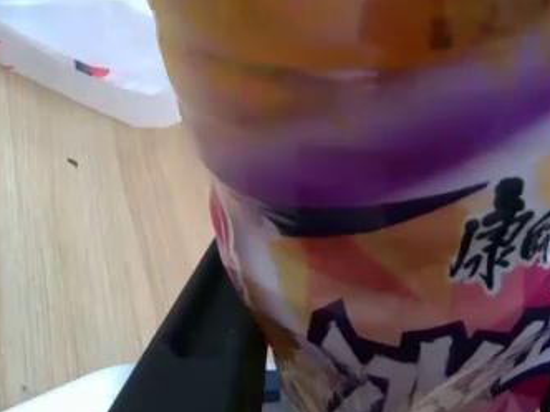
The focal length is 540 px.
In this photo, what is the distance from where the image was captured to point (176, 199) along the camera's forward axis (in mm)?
381

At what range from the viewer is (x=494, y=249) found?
63 mm

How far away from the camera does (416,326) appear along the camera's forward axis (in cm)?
6.9

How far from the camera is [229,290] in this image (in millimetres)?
96

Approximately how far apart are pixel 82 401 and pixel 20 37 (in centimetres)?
17.4

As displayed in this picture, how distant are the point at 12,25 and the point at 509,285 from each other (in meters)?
0.24

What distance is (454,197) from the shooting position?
0.06 metres

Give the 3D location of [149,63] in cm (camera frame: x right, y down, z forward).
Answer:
(-6.6, -7.7, 30.6)

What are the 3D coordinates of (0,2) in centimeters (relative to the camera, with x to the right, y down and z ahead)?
(-10.3, -7.8, 22.4)

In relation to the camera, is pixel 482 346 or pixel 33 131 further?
pixel 33 131

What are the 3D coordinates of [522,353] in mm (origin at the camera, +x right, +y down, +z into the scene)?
(35, 21, 72)

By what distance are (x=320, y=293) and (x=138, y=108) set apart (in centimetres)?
30.7

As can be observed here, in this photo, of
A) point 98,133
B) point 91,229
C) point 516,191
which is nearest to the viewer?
point 516,191

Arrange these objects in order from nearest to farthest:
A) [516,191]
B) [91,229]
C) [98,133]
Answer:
1. [516,191]
2. [91,229]
3. [98,133]

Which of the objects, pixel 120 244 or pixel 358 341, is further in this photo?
pixel 120 244

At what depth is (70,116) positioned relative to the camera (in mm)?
320

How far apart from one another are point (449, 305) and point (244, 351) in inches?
1.31

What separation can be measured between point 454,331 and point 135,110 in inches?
12.55

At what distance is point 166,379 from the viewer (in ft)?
0.26

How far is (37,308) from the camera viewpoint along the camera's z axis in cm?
22.5

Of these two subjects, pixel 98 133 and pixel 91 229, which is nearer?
pixel 91 229

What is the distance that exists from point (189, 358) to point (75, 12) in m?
0.21

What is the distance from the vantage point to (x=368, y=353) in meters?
0.07
